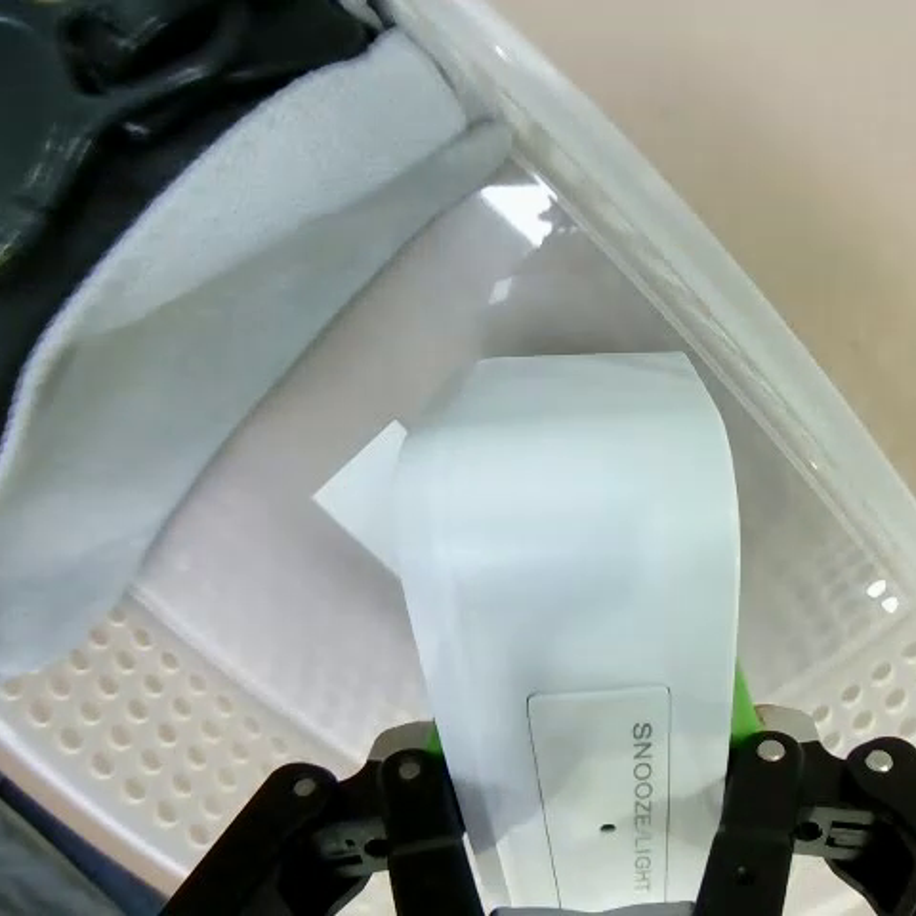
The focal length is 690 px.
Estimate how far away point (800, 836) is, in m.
0.10
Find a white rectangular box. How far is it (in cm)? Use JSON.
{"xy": [560, 552], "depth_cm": 8.7}
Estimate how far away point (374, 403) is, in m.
0.17
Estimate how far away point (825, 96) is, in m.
0.14
